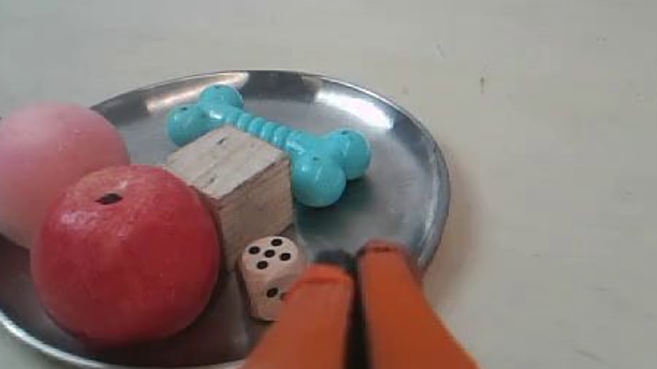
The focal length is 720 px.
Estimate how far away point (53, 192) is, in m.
0.355
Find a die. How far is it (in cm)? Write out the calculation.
Position in the image: (272, 264)
Opposite edges: (249, 303), (286, 238)
Apparent size = sqrt((286 - 249)**2 + (303 - 238)**2) = 75 px
Real size ~ 3.5 cm
Depth = focal length * real size / apparent size = 720 * 3.5 / 75 = 33.6 cm
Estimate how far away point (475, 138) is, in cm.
47.2
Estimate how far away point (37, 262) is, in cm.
31.1
